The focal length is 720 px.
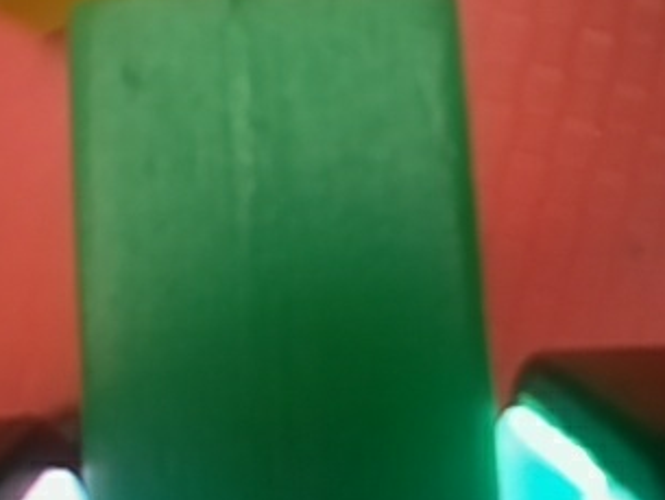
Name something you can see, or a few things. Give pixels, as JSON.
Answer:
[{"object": "green block", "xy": [286, 352]}]

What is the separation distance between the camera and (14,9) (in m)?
0.11

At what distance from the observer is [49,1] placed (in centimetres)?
10.9

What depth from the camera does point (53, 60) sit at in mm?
131

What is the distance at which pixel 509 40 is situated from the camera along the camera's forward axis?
0.442 ft

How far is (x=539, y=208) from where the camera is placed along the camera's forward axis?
0.457ft

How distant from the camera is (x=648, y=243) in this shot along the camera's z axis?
141mm
